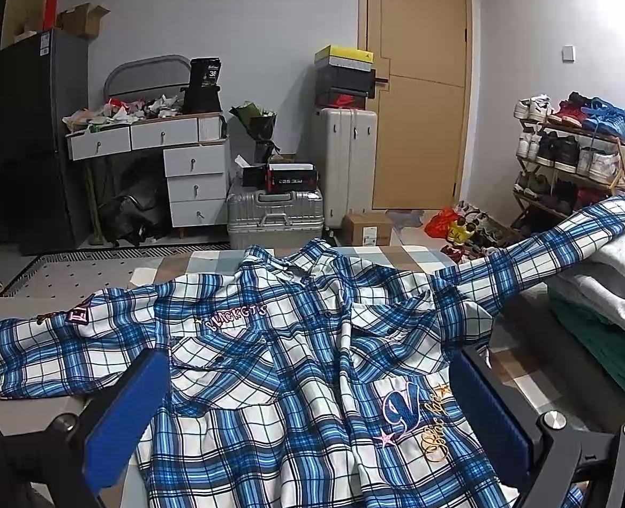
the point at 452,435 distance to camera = 27.0 cm
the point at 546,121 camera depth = 112.6 cm
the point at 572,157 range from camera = 101.4 cm
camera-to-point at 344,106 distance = 155.2 cm
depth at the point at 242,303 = 46.3 cm
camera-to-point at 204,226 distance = 163.6 cm
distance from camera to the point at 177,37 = 150.5 cm
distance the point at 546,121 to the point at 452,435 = 147.5 cm
